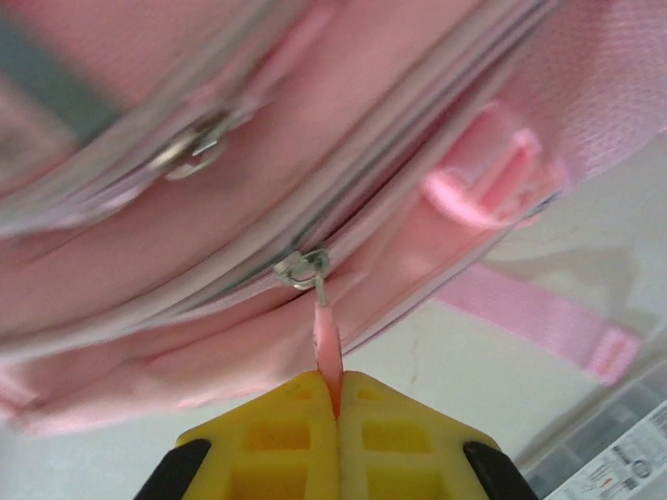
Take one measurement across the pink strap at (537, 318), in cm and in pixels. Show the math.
True size ≈ 2.4 cm
Edges: (528, 338), (550, 292)
Size in pixels = √((550 − 528)² + (338 − 292)²) = 51 px
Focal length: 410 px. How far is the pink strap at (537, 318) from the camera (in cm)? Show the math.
Distance from the camera = focal length × true size / size in pixels = 410 × 2.4 / 51 = 19.3 cm
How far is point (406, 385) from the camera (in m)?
0.196
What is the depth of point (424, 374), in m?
0.196
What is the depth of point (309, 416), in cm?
7.2
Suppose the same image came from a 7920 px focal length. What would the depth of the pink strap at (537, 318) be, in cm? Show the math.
Distance from the camera = focal length × true size / size in pixels = 7920 × 2.4 / 51 = 372.7 cm
